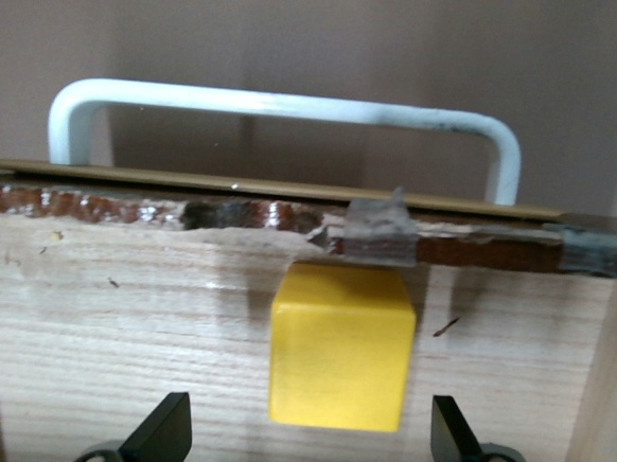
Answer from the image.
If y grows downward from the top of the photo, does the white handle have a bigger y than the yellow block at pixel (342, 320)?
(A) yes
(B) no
B
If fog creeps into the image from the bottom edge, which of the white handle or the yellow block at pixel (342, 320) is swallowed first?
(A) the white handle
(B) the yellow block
B
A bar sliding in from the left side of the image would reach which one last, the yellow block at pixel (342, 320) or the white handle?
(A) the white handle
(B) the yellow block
B
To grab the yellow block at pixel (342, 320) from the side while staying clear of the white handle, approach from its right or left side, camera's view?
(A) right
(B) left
A
